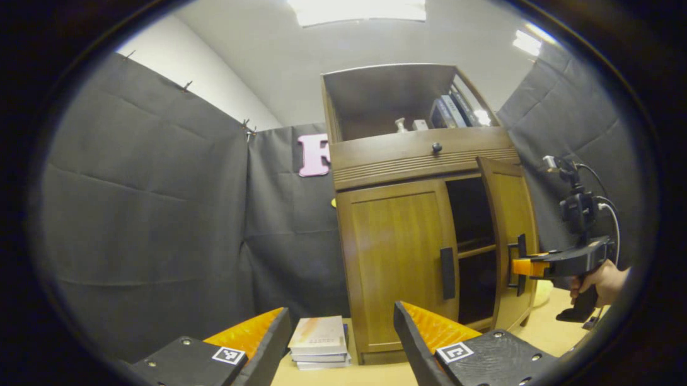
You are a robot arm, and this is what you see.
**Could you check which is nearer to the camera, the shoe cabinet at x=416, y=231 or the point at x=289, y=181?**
Should be the shoe cabinet at x=416, y=231.

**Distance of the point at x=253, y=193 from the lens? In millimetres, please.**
1041mm from the camera.

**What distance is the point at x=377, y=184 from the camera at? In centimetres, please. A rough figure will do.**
About 44cm from the camera.

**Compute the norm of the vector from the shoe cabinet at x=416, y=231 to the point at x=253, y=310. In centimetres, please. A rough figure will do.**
Best guess: 92cm.

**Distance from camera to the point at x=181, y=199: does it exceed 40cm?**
Yes

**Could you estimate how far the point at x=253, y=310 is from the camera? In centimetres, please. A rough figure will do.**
Looks like 78cm.

